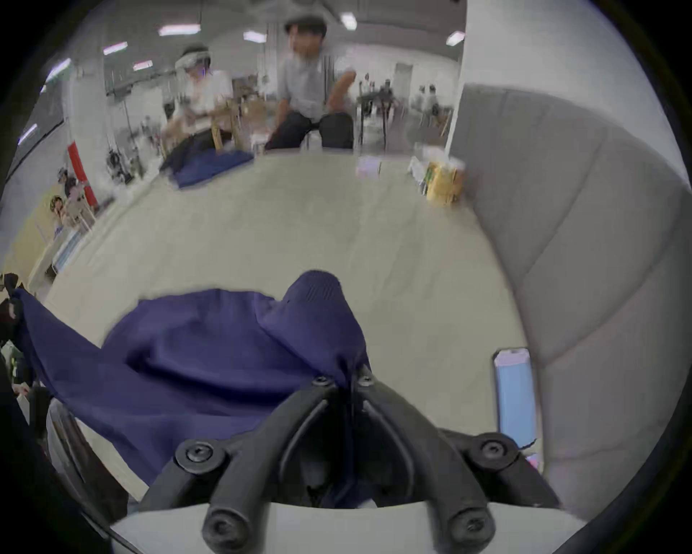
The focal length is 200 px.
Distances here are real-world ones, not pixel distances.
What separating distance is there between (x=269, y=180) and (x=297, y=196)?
17.2cm

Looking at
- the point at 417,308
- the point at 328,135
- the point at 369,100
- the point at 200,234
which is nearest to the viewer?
the point at 417,308

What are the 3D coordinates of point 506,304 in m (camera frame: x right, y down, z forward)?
(0.300, 0.050, 0.306)

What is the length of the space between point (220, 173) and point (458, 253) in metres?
0.843

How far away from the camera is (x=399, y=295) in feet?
1.045

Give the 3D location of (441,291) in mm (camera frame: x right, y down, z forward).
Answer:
(162, 24, 323)

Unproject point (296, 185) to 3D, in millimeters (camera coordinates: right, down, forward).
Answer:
(-146, -270, 551)

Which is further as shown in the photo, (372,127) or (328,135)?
(372,127)

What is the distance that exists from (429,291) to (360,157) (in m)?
0.646

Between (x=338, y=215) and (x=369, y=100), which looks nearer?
(x=338, y=215)

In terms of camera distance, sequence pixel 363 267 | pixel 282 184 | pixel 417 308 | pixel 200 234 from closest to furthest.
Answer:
pixel 417 308 < pixel 363 267 < pixel 200 234 < pixel 282 184

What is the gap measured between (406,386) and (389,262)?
8.33 inches

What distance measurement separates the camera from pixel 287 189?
53.5 cm

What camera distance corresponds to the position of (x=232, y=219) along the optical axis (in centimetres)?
44.6

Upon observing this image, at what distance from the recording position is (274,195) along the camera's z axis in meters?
0.513

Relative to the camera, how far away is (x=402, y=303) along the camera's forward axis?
12.16 inches

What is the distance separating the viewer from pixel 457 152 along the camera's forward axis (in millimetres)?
573

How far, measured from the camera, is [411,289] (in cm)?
32.6

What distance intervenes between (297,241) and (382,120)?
9.642ft

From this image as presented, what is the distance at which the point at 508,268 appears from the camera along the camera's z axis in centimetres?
34.0

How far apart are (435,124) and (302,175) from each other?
20.226 ft

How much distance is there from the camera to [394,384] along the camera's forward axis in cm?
23.4
